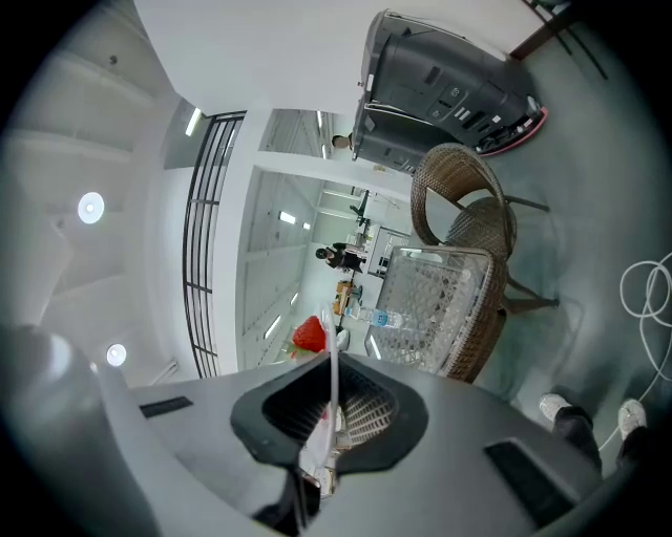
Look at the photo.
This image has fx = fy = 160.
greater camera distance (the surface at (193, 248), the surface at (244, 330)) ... the surface at (244, 330)
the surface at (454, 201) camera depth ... 0.62 m
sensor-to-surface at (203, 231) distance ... 2.04 m
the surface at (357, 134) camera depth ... 1.10 m
